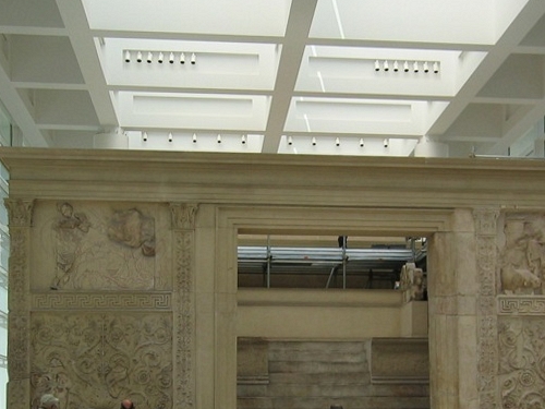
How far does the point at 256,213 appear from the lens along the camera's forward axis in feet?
61.4

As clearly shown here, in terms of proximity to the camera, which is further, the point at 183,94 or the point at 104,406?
the point at 183,94

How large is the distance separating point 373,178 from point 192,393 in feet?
15.0

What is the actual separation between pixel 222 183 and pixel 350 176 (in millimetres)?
2089

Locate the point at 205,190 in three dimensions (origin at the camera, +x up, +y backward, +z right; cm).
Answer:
(22, -1861, -108)

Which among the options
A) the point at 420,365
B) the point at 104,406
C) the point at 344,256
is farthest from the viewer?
the point at 344,256

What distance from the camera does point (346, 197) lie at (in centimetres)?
1878

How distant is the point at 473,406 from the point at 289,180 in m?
4.74

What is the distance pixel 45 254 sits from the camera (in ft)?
60.6

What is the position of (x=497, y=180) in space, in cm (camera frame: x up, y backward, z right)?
(40, -1884, 374)

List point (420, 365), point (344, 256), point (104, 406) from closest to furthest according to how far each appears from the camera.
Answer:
point (104, 406) < point (420, 365) < point (344, 256)

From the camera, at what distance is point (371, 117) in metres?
29.3

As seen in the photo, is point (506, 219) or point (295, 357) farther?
point (295, 357)

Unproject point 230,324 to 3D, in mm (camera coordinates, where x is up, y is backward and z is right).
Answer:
(-1921, -18282, -672)

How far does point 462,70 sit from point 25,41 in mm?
9885

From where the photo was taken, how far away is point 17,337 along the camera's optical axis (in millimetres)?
18015

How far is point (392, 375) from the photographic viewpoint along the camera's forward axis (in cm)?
2285

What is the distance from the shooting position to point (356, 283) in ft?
111

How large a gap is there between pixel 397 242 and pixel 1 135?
12.2 meters

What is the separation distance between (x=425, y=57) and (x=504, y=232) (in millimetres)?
7454

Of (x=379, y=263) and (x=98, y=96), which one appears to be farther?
(x=379, y=263)

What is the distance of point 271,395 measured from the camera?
22.2 meters

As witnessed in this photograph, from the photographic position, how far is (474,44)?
21931 mm
